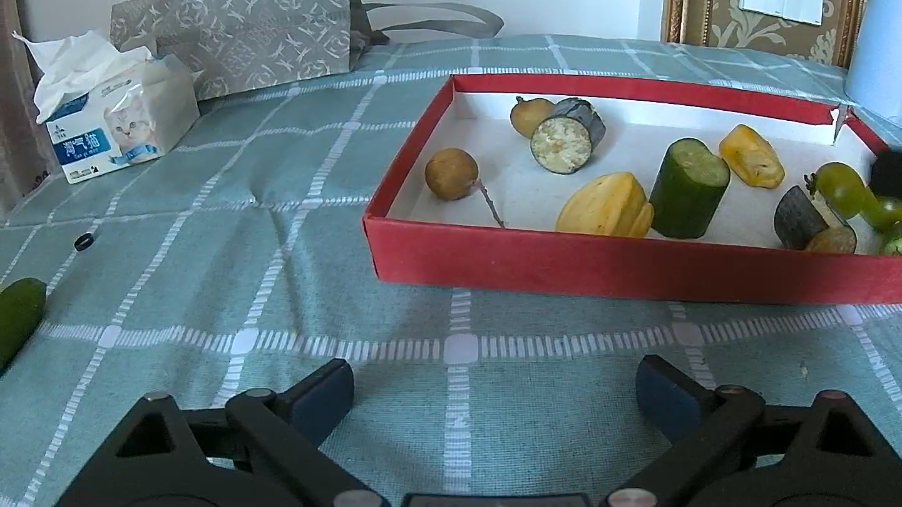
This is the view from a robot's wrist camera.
> Suppose the small brown fruit at pixel x=450, y=173 is dragged straight away from the tissue pack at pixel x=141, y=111. Which way does it move in the camera's view, left or right?
a) right b) left
a)
> Moving leftward in the image from the small brown fruit at pixel x=450, y=173, is the gripper heading toward or away from the tissue pack?
a) toward b) away from
a)
